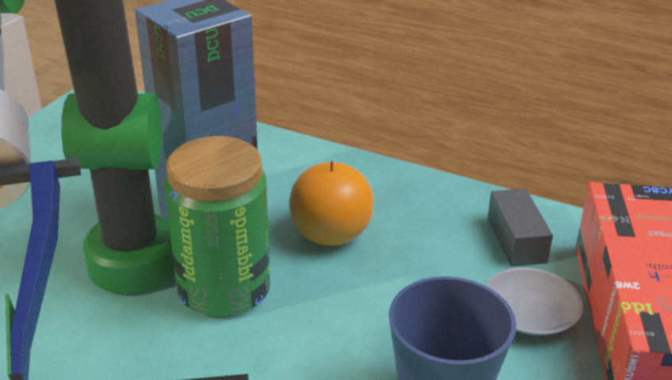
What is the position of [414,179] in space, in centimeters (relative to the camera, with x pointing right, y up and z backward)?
(7.8, 1.1, -86.9)

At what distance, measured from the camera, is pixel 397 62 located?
124.1cm

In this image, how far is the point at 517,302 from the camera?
0.72 metres

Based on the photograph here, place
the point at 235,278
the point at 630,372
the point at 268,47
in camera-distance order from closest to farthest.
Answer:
the point at 630,372 < the point at 235,278 < the point at 268,47

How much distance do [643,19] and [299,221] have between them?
0.55 meters

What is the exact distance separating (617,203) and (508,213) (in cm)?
9.5

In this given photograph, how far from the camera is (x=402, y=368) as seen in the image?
58.8cm

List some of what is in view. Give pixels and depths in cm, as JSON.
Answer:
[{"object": "bowl", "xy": [538, 299], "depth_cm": 72.0}, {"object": "block", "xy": [519, 227], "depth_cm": 75.4}]

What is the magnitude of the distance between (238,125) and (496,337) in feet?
0.92

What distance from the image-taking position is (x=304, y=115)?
1364mm

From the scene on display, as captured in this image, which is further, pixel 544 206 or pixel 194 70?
pixel 544 206

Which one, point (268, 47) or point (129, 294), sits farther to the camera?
point (268, 47)

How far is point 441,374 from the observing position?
563mm

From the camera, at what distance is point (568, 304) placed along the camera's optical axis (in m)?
0.71

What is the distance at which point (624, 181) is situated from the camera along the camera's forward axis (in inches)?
46.48

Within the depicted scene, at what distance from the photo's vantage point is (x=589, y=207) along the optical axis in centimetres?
73.4

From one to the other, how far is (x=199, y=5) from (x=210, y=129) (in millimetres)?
99

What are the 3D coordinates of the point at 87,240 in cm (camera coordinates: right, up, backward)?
(-20.5, -4.1, -72.6)
